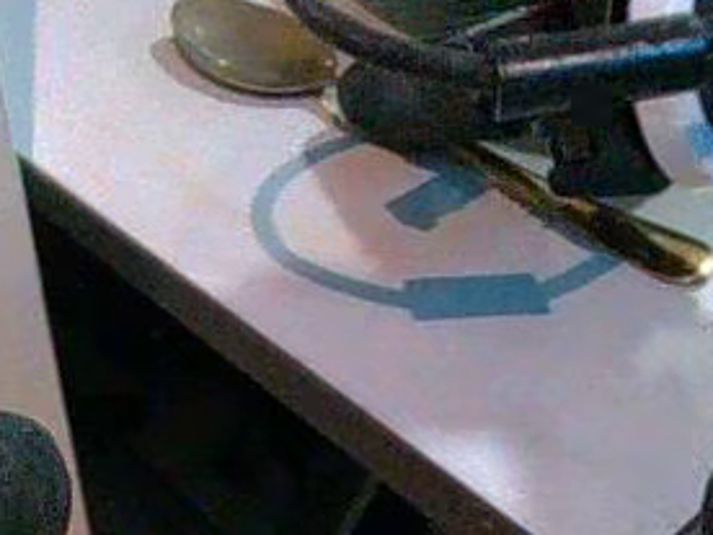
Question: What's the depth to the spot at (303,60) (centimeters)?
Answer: 33.7 centimeters

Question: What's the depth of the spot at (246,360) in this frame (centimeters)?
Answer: 25.0 centimeters

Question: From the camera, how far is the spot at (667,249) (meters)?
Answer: 0.273 meters

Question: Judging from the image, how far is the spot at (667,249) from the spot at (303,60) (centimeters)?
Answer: 12.9 centimeters

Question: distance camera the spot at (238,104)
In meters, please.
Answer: 0.320 meters

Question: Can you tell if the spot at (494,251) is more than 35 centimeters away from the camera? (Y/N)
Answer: N

